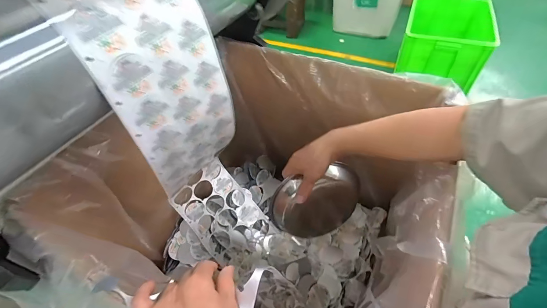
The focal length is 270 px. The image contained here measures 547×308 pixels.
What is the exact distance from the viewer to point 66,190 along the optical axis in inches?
17.22

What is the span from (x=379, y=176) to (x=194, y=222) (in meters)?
0.52

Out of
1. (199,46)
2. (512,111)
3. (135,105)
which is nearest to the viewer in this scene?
(512,111)

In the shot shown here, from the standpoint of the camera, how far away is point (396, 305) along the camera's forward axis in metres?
0.36

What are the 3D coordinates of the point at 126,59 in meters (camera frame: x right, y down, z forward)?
(-0.168, -0.108, 0.309)

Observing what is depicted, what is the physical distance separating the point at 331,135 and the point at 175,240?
53.9 centimetres

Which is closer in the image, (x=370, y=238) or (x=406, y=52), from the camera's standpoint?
(x=370, y=238)

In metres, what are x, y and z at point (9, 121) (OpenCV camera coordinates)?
(-0.240, -0.030, 0.245)

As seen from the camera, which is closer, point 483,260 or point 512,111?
point 483,260

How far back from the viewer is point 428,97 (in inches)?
20.37

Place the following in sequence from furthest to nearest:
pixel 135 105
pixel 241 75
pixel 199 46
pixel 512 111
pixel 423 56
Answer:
pixel 423 56
pixel 241 75
pixel 199 46
pixel 135 105
pixel 512 111

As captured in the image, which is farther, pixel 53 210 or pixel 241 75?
pixel 241 75

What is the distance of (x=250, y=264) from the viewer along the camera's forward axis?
2.400 feet

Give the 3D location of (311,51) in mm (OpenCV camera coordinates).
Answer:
(315, -843, 2212)

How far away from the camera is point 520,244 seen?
222 mm

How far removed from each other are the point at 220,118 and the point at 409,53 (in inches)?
56.46

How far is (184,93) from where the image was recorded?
396mm

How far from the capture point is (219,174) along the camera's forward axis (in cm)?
78.8

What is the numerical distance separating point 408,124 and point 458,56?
55.64 inches

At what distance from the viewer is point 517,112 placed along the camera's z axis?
27.5cm

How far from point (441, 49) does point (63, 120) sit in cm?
170.3

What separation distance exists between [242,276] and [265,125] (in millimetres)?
419

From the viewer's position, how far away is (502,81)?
1749 mm
